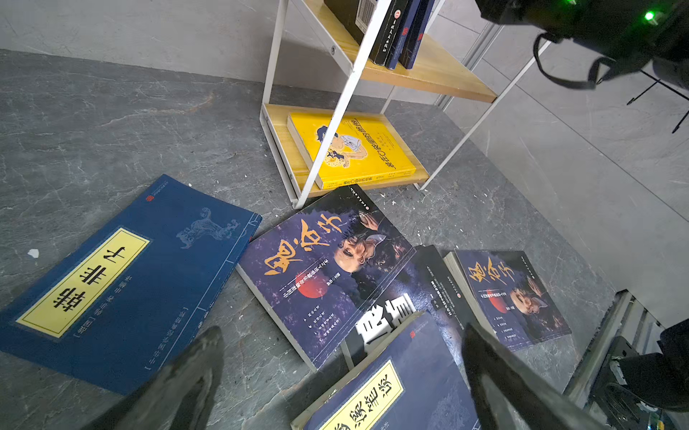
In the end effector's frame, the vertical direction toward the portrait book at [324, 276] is down.
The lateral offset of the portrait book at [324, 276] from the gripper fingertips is 2.3 centimetres to the left.
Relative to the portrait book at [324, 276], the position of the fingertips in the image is lower.
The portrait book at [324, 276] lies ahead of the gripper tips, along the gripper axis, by 15.8 centimetres.
